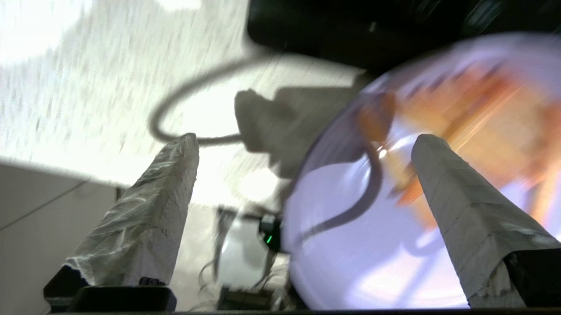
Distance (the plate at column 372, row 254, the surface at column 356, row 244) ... 0.5 inches
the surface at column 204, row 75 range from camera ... 6.6 inches
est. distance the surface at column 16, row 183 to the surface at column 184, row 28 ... 27.0 inches
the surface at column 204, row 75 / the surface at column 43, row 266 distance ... 34.5 inches
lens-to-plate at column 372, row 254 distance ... 7.0 inches
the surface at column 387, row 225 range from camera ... 6.9 inches
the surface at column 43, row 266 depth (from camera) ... 29.1 inches
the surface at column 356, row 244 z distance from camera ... 6.9 inches
